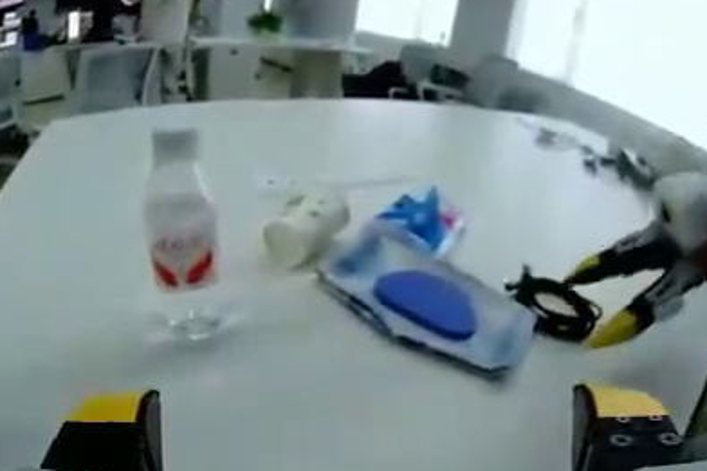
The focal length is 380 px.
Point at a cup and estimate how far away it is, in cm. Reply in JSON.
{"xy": [312, 217], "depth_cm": 39.9}
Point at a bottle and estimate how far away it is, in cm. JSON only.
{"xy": [177, 204], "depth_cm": 23.5}
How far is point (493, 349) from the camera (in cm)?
32.1
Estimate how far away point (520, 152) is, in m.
0.982
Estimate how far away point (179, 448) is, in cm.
21.1
